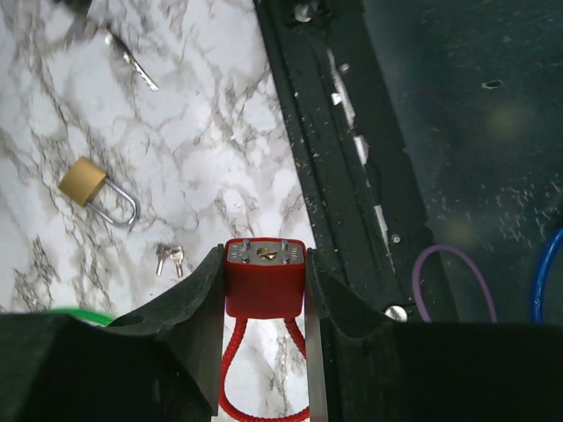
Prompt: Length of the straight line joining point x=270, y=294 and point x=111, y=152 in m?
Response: 0.43 meters

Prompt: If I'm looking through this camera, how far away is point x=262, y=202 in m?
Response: 0.47 meters

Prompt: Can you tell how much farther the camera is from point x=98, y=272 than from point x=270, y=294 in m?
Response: 0.33 meters

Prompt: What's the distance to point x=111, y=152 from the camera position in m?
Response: 0.48 meters

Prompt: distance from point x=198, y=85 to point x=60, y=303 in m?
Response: 0.36 meters

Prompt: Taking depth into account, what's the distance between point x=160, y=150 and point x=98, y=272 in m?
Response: 0.19 meters

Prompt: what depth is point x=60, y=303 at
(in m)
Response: 0.47 meters

